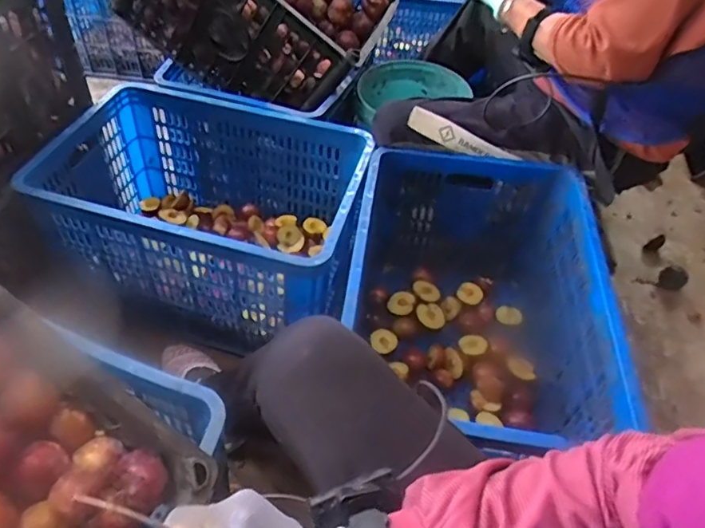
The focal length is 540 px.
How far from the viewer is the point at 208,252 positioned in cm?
81.7

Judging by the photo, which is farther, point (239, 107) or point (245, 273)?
point (239, 107)

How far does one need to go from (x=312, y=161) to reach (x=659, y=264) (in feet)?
2.777

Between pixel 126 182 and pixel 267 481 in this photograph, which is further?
pixel 126 182

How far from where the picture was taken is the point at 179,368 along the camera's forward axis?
932 mm

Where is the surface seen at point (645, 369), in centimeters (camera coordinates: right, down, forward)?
(56.5, 20.5, 108.7)

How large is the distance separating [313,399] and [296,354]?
4.7cm

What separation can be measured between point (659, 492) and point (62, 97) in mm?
1063

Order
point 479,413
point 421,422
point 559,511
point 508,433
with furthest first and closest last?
point 479,413 → point 508,433 → point 421,422 → point 559,511

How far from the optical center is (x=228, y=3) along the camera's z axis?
3.232ft

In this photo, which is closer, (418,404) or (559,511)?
(559,511)

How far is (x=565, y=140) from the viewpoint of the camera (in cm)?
102.0

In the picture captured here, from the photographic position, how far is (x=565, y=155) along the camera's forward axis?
1.058 meters

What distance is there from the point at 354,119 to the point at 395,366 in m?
0.561

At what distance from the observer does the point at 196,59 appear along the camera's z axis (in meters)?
1.117

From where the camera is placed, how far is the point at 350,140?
3.345ft

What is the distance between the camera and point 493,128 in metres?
0.972

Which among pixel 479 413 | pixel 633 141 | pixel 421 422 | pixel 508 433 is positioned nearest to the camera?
pixel 421 422

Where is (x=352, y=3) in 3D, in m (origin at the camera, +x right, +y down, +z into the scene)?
(-0.002, -0.574, 1.187)

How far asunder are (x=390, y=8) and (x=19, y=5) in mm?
726

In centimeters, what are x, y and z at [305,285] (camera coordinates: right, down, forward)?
(-7.6, 3.5, 85.0)

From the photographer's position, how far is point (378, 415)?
0.531 metres

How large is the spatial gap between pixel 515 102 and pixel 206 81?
63.7 centimetres
